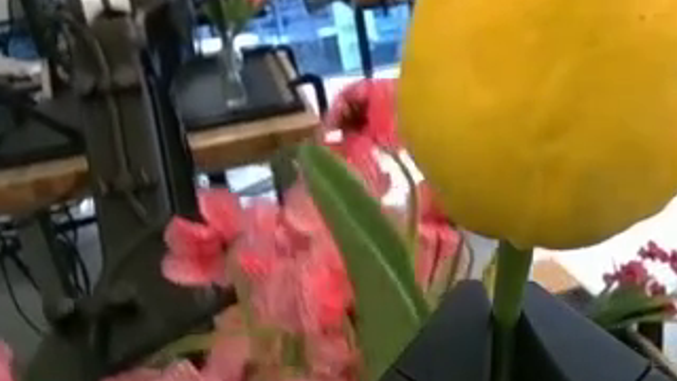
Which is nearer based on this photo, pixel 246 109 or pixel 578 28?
pixel 578 28

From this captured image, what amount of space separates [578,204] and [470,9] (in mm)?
26

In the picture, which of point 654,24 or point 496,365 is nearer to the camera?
point 654,24

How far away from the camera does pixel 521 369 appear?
0.088m

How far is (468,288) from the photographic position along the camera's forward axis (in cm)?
9.9

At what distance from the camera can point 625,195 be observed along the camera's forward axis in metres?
0.077

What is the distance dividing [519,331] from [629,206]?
0.022 m

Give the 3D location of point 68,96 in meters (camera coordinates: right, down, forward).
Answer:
(-0.156, -0.055, 0.437)

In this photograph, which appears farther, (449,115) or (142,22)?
(142,22)

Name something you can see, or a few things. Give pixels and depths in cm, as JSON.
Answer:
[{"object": "yellow tulip", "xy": [565, 26], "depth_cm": 7.3}]

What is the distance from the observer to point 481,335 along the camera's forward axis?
8.2 cm

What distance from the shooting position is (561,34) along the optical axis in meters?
0.073

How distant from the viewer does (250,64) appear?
230.6cm

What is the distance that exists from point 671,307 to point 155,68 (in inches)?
21.43

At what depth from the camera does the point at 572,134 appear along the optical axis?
2.96 inches

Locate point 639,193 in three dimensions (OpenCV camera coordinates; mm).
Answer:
(36, 0, 77)

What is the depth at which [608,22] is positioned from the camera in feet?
0.235
